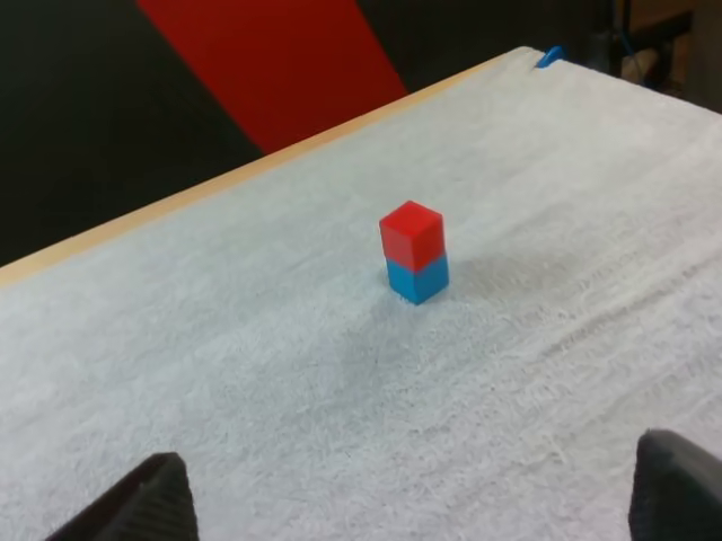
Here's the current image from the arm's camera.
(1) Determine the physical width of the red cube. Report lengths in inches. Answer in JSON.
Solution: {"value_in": 2.4}
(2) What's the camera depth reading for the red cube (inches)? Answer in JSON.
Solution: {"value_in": 22.2}
